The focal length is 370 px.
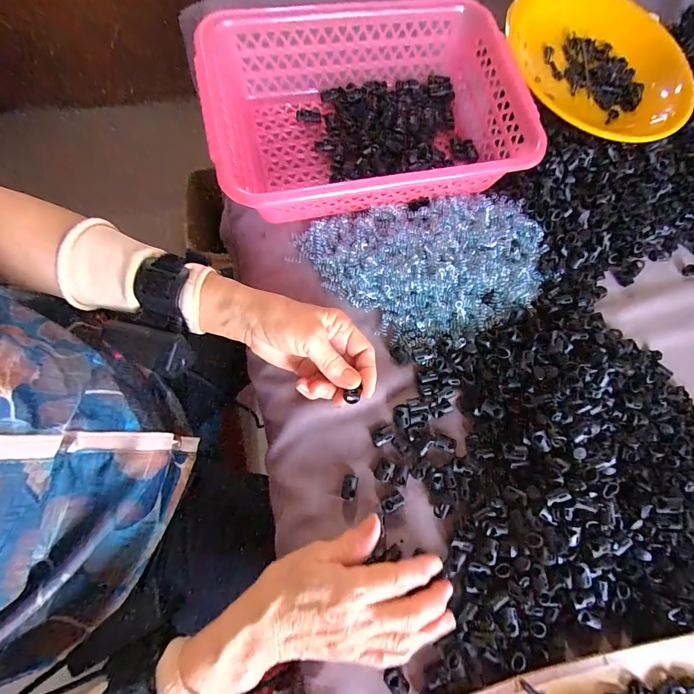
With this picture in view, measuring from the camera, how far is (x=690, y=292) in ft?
1.269

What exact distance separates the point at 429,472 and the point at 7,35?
3.311 feet

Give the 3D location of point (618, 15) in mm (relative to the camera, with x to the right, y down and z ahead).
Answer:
(347, -422, 445)

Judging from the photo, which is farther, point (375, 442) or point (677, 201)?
point (677, 201)

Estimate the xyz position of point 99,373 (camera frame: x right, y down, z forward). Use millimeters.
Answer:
(-196, 21, 312)

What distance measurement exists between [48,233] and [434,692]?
0.459 meters

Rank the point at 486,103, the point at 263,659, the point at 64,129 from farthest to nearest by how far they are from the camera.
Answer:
the point at 64,129
the point at 486,103
the point at 263,659

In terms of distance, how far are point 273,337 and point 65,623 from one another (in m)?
0.263

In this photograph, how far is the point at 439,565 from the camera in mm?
292

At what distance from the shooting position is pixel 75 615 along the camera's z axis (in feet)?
0.980

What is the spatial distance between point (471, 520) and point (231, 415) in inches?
12.54

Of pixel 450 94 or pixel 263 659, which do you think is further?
pixel 450 94

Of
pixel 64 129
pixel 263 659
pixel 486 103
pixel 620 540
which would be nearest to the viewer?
pixel 263 659

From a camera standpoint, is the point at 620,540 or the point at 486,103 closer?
the point at 620,540

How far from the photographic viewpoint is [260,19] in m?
0.365

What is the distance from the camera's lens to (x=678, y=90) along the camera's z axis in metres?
0.410

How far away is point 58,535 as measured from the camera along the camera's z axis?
0.278m

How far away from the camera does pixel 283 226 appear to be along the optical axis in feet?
1.266

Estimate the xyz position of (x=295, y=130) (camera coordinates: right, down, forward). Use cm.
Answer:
(-5.5, -24.1, 41.7)

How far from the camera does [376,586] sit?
26.4 cm

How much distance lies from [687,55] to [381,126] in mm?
421

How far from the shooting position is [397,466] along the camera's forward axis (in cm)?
32.9

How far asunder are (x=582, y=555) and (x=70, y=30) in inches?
43.90
